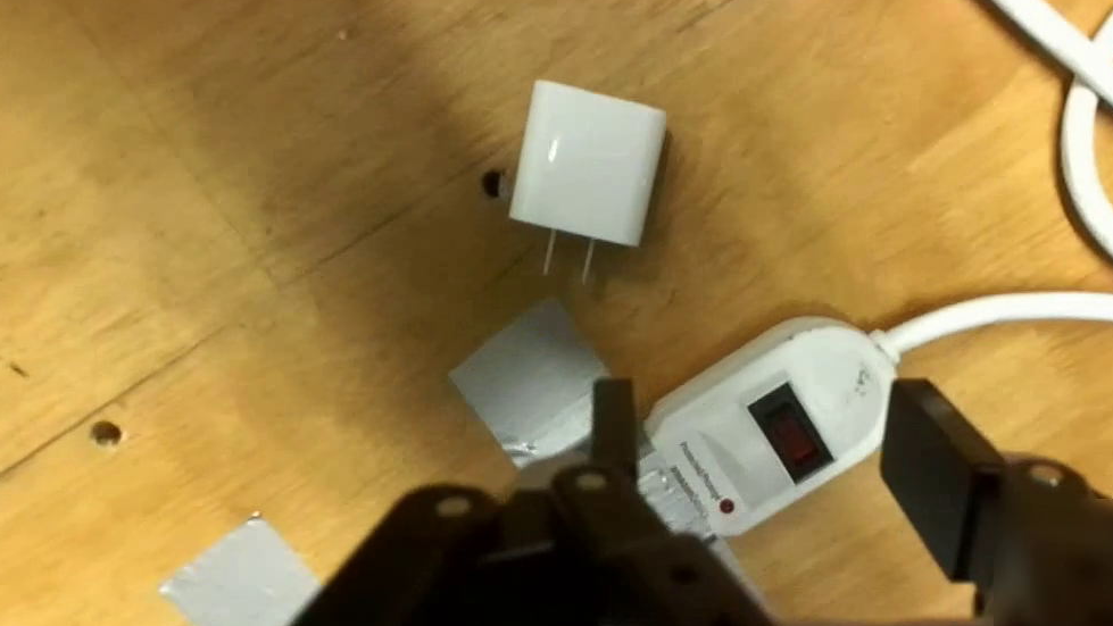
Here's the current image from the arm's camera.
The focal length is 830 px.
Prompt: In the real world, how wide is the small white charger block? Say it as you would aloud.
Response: Forty-two millimetres.

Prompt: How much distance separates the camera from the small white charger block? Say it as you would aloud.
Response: Two hundred fifty-four millimetres.

